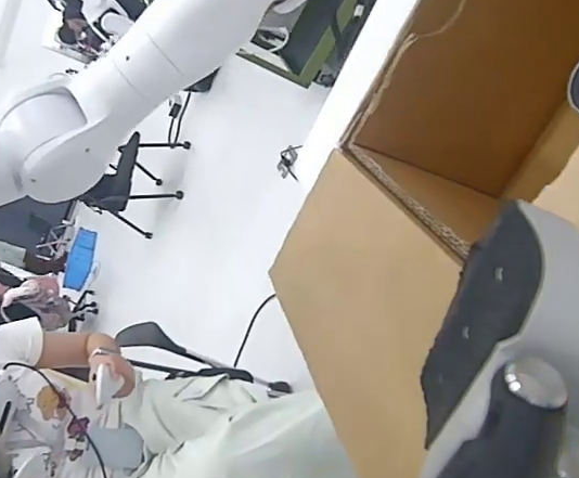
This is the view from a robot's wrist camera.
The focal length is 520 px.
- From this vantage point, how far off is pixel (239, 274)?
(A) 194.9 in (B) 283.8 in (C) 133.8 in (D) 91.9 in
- (D) 91.9 in
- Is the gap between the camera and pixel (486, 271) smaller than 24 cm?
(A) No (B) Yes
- (B) Yes
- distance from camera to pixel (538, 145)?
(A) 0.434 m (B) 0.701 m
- (A) 0.434 m
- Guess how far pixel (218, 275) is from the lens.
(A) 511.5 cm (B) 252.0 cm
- (B) 252.0 cm
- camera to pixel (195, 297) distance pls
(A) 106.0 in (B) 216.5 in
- (A) 106.0 in
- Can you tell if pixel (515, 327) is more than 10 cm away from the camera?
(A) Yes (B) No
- (B) No
